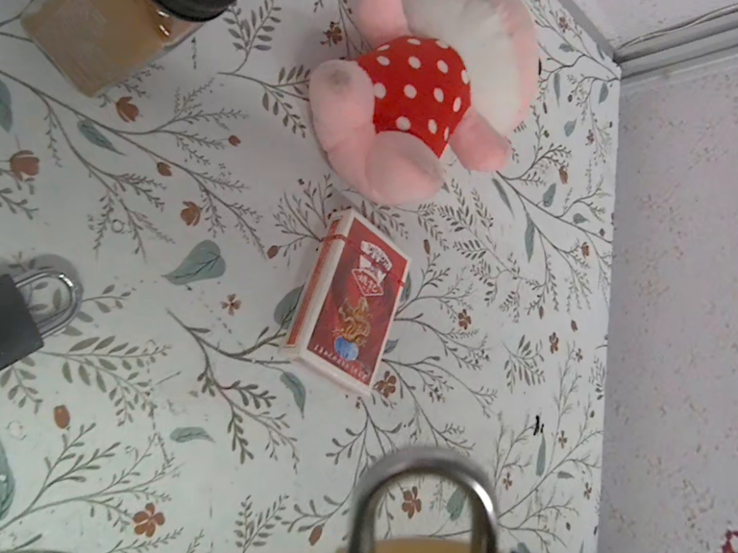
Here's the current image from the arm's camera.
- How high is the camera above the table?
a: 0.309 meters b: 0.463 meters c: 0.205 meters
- a
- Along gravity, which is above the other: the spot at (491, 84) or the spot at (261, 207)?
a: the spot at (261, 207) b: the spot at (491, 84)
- b
